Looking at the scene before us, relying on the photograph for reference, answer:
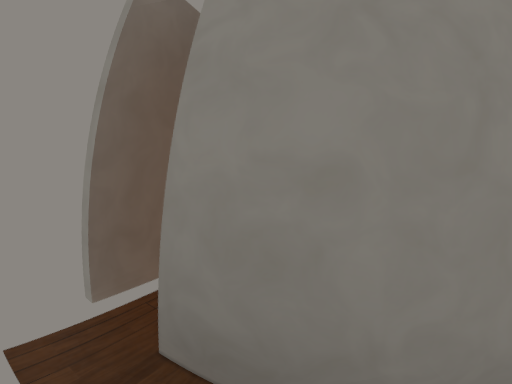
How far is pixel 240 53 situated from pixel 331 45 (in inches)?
17.61

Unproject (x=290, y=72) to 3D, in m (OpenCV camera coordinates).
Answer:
(0.153, -0.532, 1.035)

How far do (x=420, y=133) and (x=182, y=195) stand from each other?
1.144 m

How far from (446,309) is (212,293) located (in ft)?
3.678

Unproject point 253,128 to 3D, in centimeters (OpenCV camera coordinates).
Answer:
(-1.1, -28.4, 111.0)

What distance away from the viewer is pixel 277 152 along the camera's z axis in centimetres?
106.9

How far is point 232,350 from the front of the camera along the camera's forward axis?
118.4 centimetres

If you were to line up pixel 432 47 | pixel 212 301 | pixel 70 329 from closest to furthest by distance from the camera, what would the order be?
pixel 432 47, pixel 212 301, pixel 70 329

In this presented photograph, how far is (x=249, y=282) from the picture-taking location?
113.3cm

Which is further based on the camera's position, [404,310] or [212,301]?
[212,301]

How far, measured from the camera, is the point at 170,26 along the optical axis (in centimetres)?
198.9

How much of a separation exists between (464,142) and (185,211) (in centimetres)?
133.2

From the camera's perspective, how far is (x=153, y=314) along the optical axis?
186.8 centimetres

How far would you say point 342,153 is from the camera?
96.2 cm

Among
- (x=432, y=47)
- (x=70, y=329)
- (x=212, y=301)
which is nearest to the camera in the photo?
(x=432, y=47)

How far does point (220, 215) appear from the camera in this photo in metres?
1.185

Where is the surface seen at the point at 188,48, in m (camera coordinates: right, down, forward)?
(-0.710, -1.510, 2.307)

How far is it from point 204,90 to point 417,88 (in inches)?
39.53

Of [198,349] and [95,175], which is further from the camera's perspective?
[95,175]

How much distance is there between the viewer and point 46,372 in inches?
33.70

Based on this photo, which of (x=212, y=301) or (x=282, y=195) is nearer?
(x=282, y=195)

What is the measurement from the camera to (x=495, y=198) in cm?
70.0

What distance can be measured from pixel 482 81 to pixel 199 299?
173.2 cm
